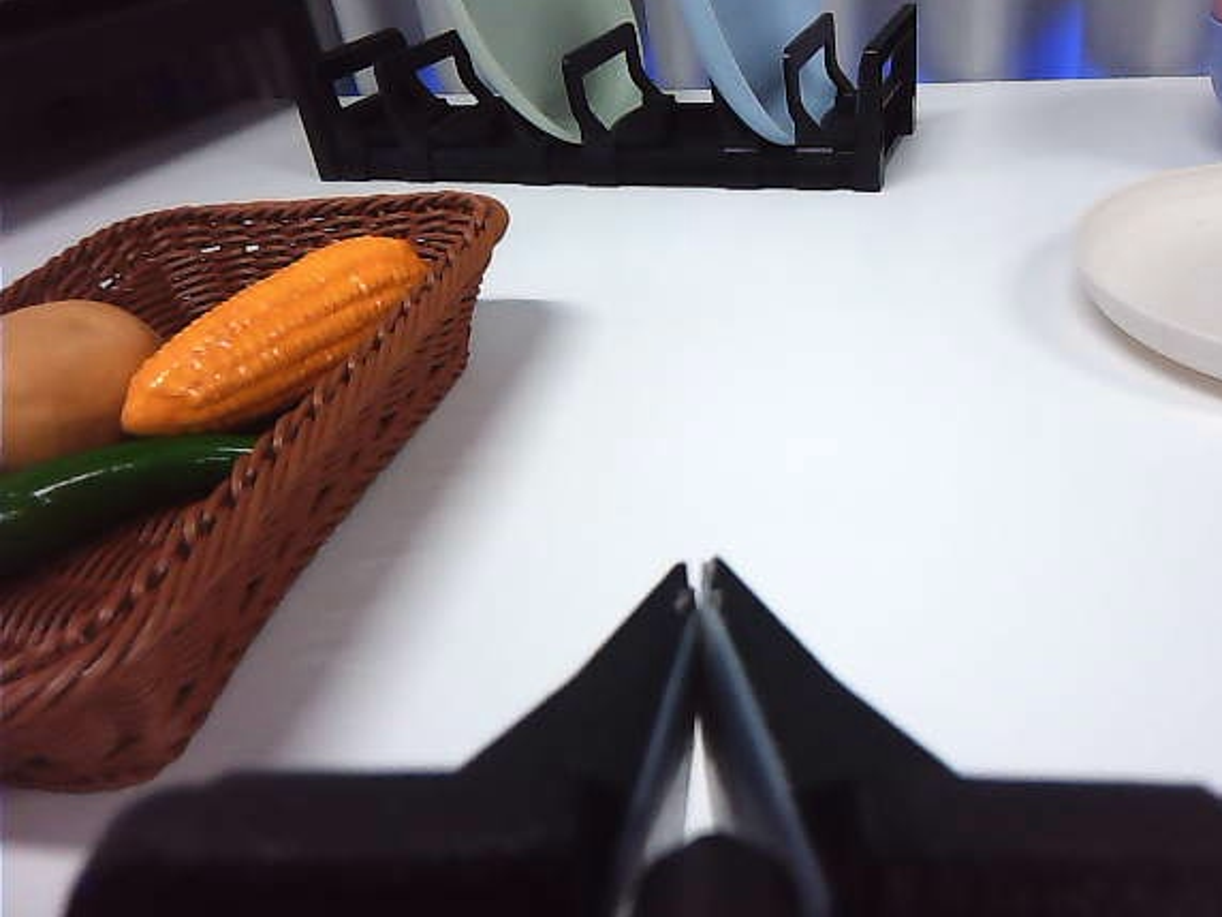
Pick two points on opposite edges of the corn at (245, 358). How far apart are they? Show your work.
Physical size: about 12.4 cm
Edges: (127, 430), (420, 254)
Size in pixels = sqrt((420 - 127)^2 + (430 - 254)^2) = 342 px
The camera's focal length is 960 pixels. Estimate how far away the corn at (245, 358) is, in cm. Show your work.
Depth = focal length * physical size / size in pixels = 960 * 12.4 / 342 = 34.8 cm
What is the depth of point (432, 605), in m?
0.288
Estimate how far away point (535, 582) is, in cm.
29.3
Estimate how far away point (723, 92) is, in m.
0.521
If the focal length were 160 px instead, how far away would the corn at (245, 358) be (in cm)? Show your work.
Depth = focal length * physical size / size in pixels = 160 * 12.4 / 342 = 5.8 cm
